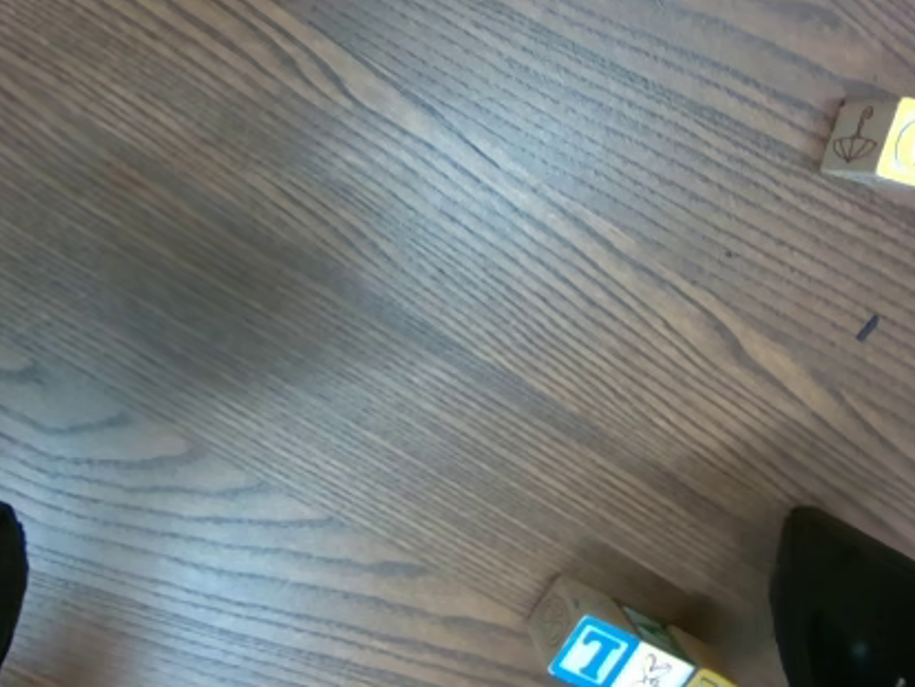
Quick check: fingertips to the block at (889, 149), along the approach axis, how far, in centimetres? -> 19.8
